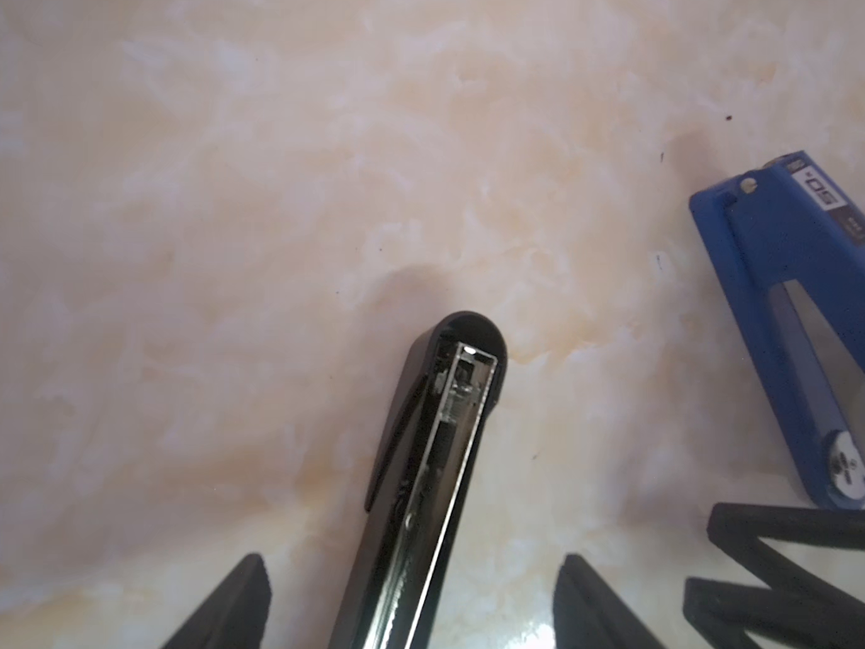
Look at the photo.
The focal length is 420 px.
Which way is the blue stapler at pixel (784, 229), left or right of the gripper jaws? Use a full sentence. The blue stapler at pixel (784, 229) is positioned to the gripper's right.
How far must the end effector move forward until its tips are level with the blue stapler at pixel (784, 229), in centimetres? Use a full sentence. In the pointing direction, the distance still to close between the jaws and the blue stapler at pixel (784, 229) is 10.8 cm.
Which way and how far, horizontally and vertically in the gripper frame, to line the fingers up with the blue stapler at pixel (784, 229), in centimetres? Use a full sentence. To line the gripper up with the blue stapler at pixel (784, 229) in its own frame, it should move 15.4 cm right and 4.7 cm up.
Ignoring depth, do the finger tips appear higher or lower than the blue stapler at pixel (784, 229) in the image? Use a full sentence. In the image, the finger tips appear lower than the blue stapler at pixel (784, 229).
